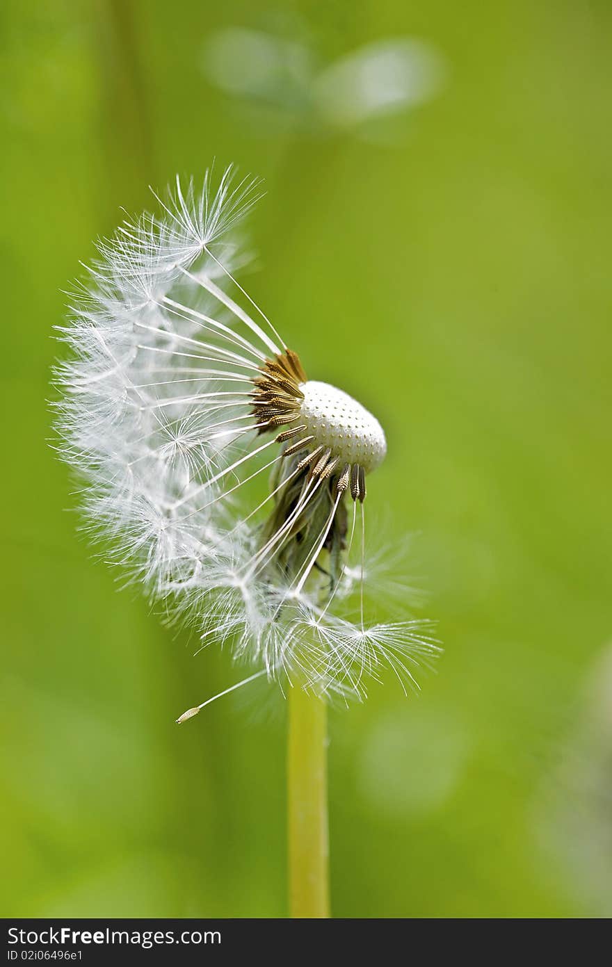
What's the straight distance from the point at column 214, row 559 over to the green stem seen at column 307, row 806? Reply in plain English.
The distance is about 0.022 m.

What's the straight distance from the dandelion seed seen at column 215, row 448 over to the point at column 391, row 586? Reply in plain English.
The distance is about 0.026 m.

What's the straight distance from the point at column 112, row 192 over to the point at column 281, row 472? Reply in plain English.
The distance is about 0.052 m.

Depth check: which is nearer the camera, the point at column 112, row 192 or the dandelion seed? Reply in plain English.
The dandelion seed is in front.

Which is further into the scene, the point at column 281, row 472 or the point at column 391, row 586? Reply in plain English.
I'd go with the point at column 391, row 586.

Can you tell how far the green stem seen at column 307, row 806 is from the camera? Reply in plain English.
About 0.111 m from the camera.

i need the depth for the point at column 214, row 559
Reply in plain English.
0.119 m.

